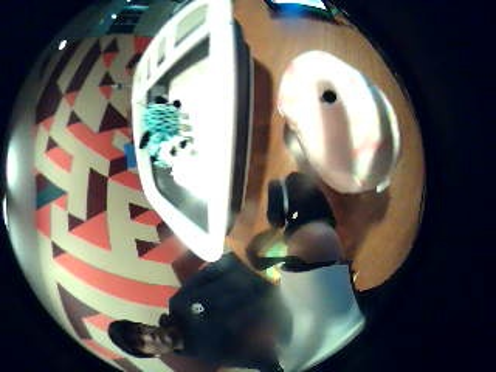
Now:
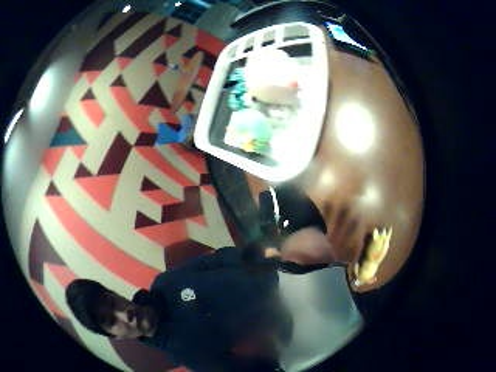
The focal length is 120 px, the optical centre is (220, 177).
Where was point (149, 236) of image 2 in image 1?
[154, 259]
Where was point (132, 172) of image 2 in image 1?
[117, 204]
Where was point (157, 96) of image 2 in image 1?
[113, 119]
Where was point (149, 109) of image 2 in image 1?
[110, 134]
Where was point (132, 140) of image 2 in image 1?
[105, 171]
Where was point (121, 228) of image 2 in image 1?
[128, 261]
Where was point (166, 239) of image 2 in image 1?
[170, 256]
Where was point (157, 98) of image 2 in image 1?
[114, 120]
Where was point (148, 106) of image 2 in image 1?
[108, 131]
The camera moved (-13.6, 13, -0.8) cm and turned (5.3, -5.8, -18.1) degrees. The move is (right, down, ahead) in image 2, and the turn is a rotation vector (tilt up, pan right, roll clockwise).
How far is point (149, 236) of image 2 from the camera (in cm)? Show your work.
Same point in image 1: (154, 259)
Lens distortion: too large to triangulate
Depth by eye ≈ 107.8 cm
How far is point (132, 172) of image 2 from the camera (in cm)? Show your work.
Same point in image 1: (117, 204)
Lens distortion: too large to triangulate
Depth by eye ≈ 148.4 cm
